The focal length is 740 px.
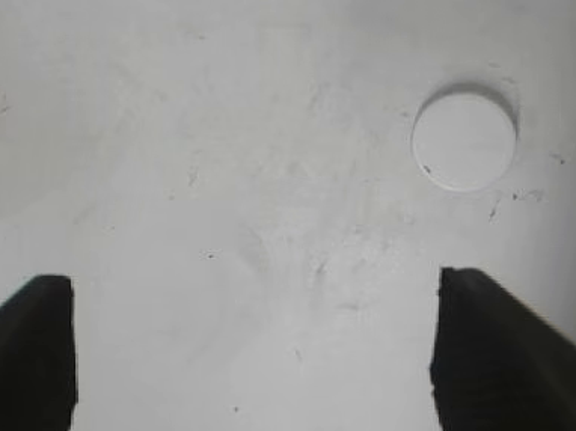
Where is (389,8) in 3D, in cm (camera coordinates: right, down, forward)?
(4.1, -8.3, 29.3)

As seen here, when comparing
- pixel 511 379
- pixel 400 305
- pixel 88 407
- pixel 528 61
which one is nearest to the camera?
pixel 511 379

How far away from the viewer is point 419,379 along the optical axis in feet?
1.08

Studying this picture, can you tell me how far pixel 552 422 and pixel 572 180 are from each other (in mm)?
231

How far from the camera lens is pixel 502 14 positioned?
28.4 centimetres

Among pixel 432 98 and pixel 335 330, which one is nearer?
pixel 432 98

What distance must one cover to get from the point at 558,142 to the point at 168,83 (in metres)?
0.16

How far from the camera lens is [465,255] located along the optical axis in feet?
1.02

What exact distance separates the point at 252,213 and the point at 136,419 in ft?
0.41

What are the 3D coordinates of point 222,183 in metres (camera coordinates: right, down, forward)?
(-0.029, -0.014, 0.327)

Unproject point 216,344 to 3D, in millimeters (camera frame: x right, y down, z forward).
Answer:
(-33, 60, 348)

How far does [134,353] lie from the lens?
0.36 m

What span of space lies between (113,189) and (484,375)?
10.39 inches

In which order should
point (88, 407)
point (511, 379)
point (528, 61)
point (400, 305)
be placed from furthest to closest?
point (88, 407) > point (400, 305) > point (528, 61) > point (511, 379)

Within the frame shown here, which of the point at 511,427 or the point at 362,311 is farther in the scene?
the point at 362,311

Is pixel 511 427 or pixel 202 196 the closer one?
pixel 511 427

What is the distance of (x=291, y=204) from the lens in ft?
1.06

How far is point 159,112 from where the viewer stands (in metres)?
0.33

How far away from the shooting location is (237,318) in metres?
0.34

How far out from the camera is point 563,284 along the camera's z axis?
0.30m

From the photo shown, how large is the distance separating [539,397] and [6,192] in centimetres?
31.5

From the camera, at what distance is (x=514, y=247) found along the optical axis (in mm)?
306
